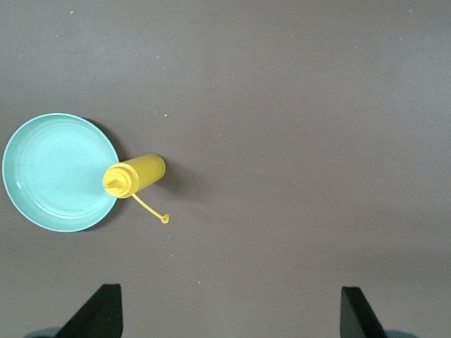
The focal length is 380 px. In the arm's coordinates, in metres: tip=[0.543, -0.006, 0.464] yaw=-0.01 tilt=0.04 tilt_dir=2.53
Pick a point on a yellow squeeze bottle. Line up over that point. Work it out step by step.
Yellow squeeze bottle: at (126, 177)
Going straight down, the gripper lands at: (258, 168)
Offset right in the picture ≈ -0.166 m
Offset up in the picture ≈ 0.008 m (measured in the arm's xy plane; from this camera angle, the point appears below the landing spot)
Picture right, in the arm's axes = (cos(yaw), sin(yaw)) = (cos(-0.01), sin(-0.01)) = (1.000, -0.010)
Picture up, in the arm's axes = (-sin(yaw), cos(yaw)) = (0.010, 1.000)
Move = offset right × picture right + offset up × picture up = -0.166 × (1.000, -0.010) + 0.008 × (0.010, 1.000) = (-0.166, 0.010) m
Target = tip + move = (0.543, -0.006) + (-0.166, 0.010) = (0.377, 0.004) m
Distance to move = √((-0.166)² + 0.010²) = 0.166 m
Lined up to begin with (within 0.02 m)? 0.166 ≥ 0.02, so no
